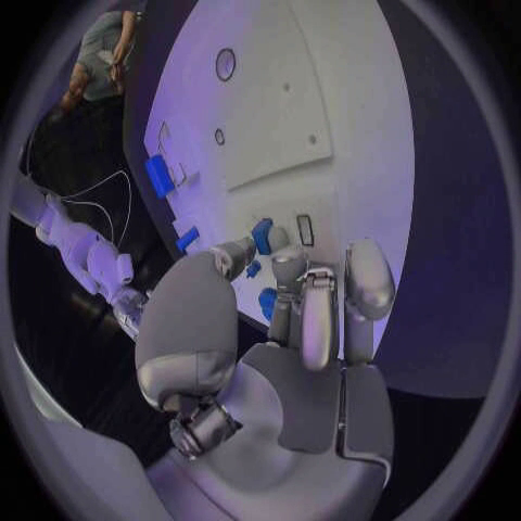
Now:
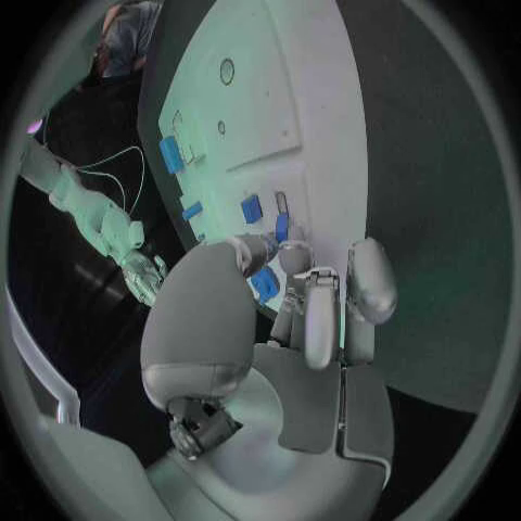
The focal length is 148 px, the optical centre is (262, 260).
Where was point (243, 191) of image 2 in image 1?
[252, 214]
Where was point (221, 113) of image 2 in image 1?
[220, 118]
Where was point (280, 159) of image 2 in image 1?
[302, 172]
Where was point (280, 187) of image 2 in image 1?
[303, 208]
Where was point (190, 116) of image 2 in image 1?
[179, 128]
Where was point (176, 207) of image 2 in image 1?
[170, 235]
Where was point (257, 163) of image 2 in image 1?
[270, 179]
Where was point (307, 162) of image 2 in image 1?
[340, 176]
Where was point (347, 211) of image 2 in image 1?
[387, 233]
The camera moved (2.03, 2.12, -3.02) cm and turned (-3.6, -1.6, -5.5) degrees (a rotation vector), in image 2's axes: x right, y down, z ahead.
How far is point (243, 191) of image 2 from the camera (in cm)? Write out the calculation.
Match in image 1: (252, 214)
Lens distortion: too large to triangulate
Depth ≈ 17.5 cm
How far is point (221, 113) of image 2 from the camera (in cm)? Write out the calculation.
Match in image 1: (220, 118)
Lens distortion: too large to triangulate
Depth ≈ 12.7 cm
